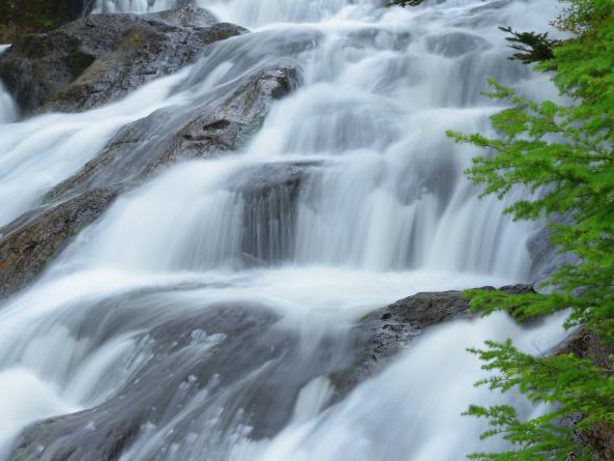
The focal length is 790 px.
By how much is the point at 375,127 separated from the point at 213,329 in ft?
15.5

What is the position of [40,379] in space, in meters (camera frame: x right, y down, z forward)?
(-2.09, 1.17, 6.14)

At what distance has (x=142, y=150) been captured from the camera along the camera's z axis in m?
10.2

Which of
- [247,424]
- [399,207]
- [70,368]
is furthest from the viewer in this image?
[399,207]

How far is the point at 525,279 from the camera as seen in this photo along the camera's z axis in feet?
22.7

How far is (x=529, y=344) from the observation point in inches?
195

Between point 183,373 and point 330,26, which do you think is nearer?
point 183,373

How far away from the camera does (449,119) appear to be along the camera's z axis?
962 centimetres

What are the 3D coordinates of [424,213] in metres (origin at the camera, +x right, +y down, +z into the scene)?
(1.19, -0.17, 8.04)

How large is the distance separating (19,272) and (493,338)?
495 cm

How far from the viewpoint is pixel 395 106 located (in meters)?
10.5

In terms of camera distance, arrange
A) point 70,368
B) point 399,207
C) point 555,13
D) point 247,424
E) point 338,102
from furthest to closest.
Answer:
point 555,13 > point 338,102 > point 399,207 > point 70,368 > point 247,424

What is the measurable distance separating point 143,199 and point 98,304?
2.09m

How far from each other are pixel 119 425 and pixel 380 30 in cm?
982

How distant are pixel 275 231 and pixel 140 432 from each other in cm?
348

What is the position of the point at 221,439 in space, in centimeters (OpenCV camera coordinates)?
(-53, 128, 480)

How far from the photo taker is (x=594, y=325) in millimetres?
2628

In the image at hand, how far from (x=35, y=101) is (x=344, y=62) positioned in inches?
272

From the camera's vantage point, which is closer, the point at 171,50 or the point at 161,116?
the point at 161,116

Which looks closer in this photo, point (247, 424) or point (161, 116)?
point (247, 424)

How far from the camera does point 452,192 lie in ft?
26.8

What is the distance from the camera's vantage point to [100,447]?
16.1 ft

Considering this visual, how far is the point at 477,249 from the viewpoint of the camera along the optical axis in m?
7.48
